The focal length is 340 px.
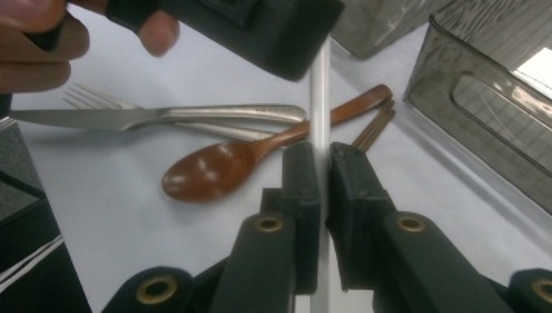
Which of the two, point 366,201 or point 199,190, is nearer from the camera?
point 366,201

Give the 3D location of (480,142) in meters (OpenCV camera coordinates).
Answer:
(0.139, -0.009, 0.221)

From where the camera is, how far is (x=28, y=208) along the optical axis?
1.256 ft

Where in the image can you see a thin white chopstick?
(319,77)

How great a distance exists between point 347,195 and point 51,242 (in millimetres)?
334

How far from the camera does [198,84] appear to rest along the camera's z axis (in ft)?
0.944

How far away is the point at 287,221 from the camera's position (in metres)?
0.067

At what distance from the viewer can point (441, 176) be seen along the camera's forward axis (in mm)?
229

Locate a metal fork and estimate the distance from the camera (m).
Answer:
(113, 104), 0.276 m

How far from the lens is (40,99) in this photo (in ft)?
0.959

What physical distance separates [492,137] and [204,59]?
0.236 m

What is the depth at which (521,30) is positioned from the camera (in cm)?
28.2

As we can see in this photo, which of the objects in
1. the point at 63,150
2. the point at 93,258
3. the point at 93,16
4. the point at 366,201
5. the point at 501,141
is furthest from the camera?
the point at 93,16

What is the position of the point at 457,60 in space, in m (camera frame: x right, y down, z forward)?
(0.109, -0.058, 0.195)

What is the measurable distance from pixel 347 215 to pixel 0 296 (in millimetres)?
320

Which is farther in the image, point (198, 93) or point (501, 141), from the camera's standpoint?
point (198, 93)

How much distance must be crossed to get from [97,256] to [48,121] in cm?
11.3

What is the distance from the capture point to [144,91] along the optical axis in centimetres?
28.9

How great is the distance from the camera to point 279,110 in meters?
0.261
